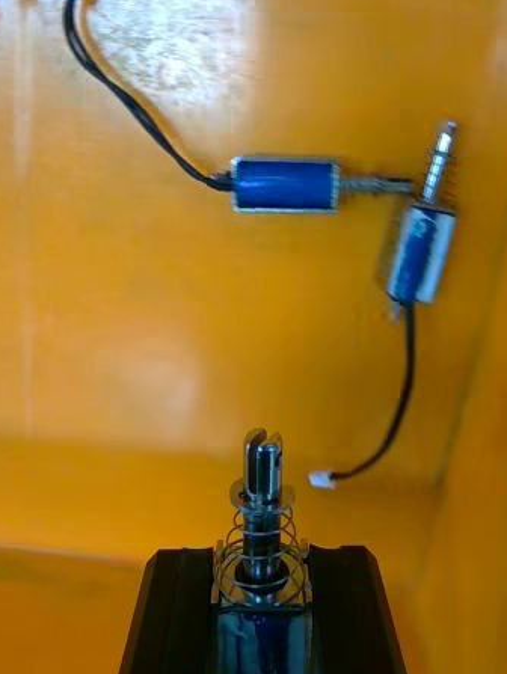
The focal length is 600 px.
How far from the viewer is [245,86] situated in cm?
16.6

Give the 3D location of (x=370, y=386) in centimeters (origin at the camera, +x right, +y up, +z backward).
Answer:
(4.0, -1.7, -20.5)

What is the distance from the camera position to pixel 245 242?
185mm

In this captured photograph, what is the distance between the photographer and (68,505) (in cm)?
23.0

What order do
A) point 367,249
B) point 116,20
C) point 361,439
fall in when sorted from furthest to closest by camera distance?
point 361,439
point 367,249
point 116,20

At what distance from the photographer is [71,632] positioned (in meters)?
0.214

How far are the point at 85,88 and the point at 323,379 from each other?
0.390 ft

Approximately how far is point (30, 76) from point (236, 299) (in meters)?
0.090

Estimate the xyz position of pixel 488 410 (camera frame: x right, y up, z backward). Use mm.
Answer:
(77, -24, -194)

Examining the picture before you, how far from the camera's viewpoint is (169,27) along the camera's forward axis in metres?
0.160

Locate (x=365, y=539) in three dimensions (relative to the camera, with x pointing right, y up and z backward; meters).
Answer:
(0.043, -0.077, -0.232)

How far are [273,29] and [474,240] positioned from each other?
0.088 meters

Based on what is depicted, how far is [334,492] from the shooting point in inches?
8.80

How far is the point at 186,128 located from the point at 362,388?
103 mm

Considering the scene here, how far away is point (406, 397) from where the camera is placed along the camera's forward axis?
182mm

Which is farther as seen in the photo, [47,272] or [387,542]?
[387,542]

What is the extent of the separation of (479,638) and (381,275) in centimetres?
11.6

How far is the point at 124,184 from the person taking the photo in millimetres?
179

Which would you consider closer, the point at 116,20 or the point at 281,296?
the point at 116,20

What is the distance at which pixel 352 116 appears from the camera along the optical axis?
0.553 ft

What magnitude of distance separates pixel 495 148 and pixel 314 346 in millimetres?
83

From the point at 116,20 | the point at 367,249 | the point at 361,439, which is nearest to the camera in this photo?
the point at 116,20

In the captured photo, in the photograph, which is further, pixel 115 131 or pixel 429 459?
pixel 429 459
